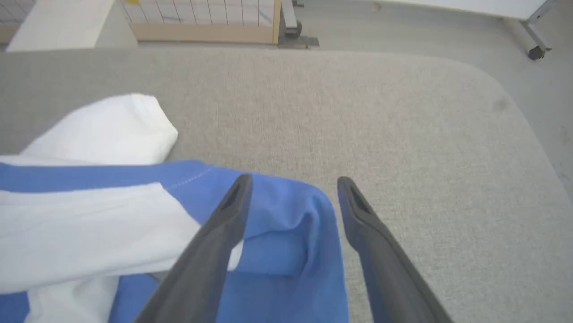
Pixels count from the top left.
From the camera's point of view, is the spot at (158,268) more than 0.3 m away? no
Between the spot at (244,154) and the spot at (262,159), how far is it? (Unit: m) Digits only. 0.018
I'd like the distance from the camera to the spot at (446,178). (Unit: m) Digits only. 0.226
depth check: the spot at (485,110) vs the spot at (262,159), which is farther spot at (485,110)
Quick one: depth of the spot at (244,154)? (Unit: m) Digits only. 0.202
What's the camera's distance to the spot at (469,198)? (Unit: m) Digits only. 0.221
Depth of the spot at (119,108) from the viewer? (Unit: m) Digits only. 0.178
What is the true 3D distance from the spot at (469,198) to the spot at (485,110)? (Unit: m) Digits only. 0.143
